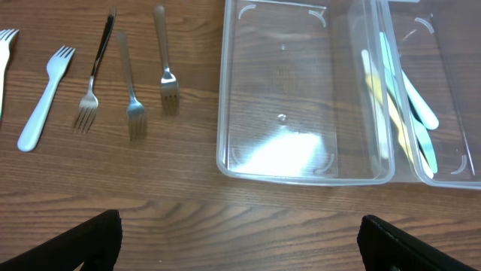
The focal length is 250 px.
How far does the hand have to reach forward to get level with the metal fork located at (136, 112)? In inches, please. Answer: Approx. 9.7 inches.
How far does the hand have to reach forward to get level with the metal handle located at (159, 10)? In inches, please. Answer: Approx. 14.3 inches.
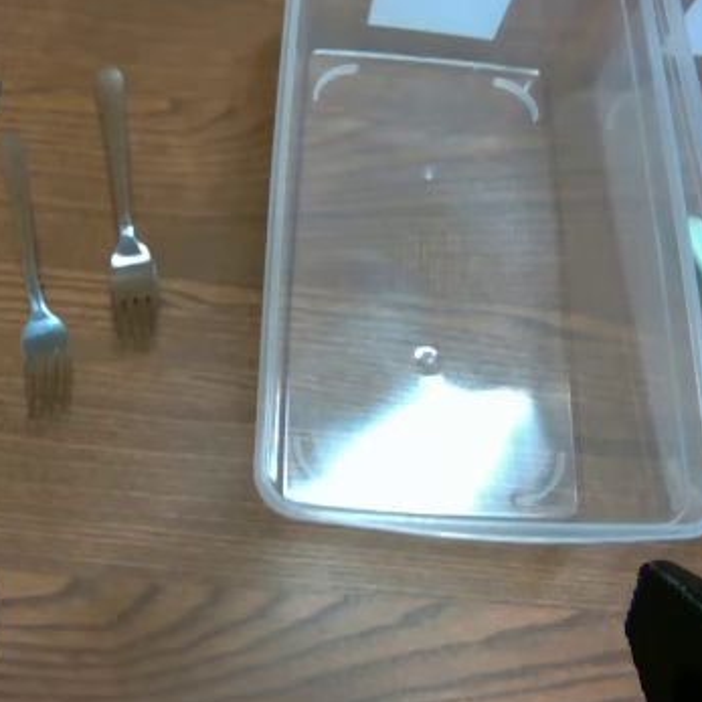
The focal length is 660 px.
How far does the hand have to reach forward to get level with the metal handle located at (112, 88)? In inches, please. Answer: Approx. 14.3 inches.
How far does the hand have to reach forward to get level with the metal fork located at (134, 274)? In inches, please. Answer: Approx. 10.8 inches.
